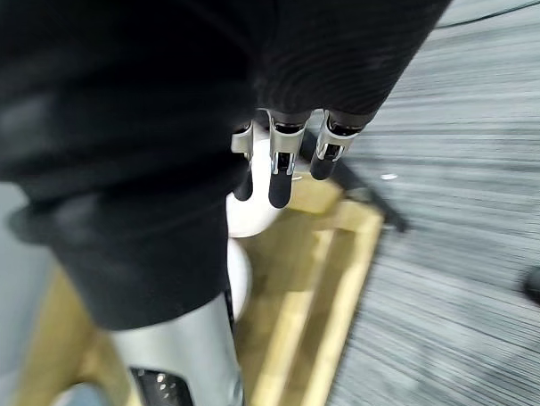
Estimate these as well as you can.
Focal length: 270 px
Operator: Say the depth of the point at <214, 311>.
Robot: About 6.0 centimeters.
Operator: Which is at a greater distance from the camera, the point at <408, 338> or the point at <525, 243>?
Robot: The point at <408, 338>.
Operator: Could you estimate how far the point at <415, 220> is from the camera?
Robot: About 55.2 centimeters.
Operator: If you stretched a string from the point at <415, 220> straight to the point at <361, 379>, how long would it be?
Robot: About 34.6 centimeters.
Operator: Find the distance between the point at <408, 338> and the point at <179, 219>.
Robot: About 60.1 centimeters.
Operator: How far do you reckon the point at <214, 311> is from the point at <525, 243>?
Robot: About 57.9 centimeters.
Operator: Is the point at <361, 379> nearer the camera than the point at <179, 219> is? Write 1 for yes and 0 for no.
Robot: 0
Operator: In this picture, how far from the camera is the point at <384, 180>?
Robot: About 61.0 centimeters.
